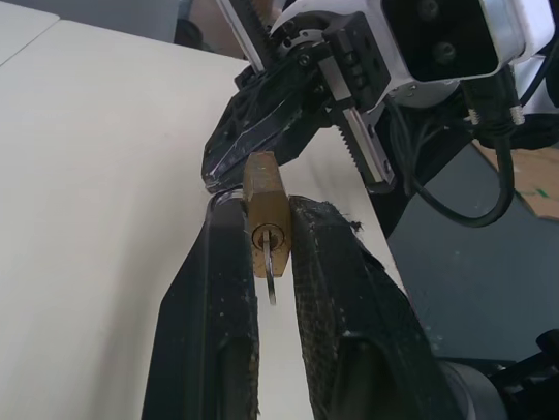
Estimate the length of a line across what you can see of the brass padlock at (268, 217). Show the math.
True span ≈ 3.5 cm
Edges: (259, 152), (277, 277)
Span in pixels = √((277 − 259)² + (277 − 152)²) = 126 px
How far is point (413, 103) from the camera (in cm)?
28.7
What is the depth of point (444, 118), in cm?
28.9
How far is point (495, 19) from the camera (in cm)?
12.8
